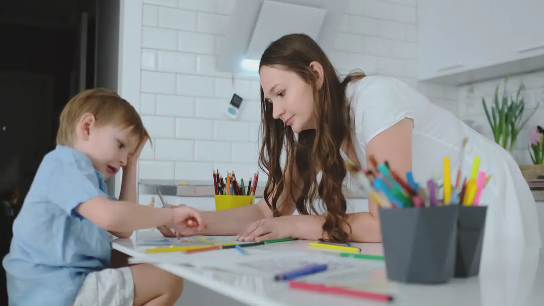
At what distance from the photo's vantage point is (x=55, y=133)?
3.20m

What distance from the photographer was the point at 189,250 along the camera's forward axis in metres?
0.88

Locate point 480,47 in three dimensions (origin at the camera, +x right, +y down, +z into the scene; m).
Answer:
(1.16, -0.59, 2.95)

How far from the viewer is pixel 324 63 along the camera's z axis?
1.33 m

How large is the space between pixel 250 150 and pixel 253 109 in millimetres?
221

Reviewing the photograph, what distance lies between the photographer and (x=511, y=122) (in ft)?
9.77

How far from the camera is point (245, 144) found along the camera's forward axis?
2.79 m

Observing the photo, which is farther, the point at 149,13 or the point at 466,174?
the point at 149,13

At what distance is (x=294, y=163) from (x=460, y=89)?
235 centimetres

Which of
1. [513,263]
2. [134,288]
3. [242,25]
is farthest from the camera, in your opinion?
[242,25]

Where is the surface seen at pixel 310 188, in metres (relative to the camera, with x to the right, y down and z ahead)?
(0.11, 0.10, 1.44)

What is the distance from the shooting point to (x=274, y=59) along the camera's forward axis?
4.35ft

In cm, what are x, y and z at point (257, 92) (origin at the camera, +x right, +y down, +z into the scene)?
(-8, -32, 283)

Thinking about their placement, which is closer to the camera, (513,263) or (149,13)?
(513,263)

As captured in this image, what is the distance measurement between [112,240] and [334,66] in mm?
2090

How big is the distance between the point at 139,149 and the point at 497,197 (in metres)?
0.89

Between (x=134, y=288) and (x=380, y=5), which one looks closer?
(x=134, y=288)

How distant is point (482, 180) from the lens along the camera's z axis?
27.0 inches

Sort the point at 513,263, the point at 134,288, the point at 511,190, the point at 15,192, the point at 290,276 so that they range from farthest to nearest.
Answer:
the point at 15,192, the point at 511,190, the point at 134,288, the point at 513,263, the point at 290,276

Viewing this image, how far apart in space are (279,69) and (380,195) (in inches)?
28.9

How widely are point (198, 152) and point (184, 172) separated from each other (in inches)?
4.9

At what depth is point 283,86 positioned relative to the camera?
4.36ft

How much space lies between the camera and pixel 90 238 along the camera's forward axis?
3.62 feet
